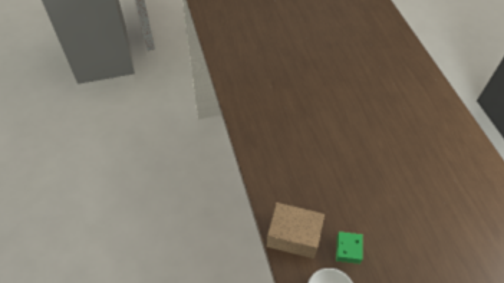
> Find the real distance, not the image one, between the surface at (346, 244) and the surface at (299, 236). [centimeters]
11.7
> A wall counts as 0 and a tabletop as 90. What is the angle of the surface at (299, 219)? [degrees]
90
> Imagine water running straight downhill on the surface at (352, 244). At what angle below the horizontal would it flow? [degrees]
0
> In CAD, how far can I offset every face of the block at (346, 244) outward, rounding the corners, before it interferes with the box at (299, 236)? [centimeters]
4.1
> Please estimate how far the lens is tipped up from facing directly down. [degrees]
37
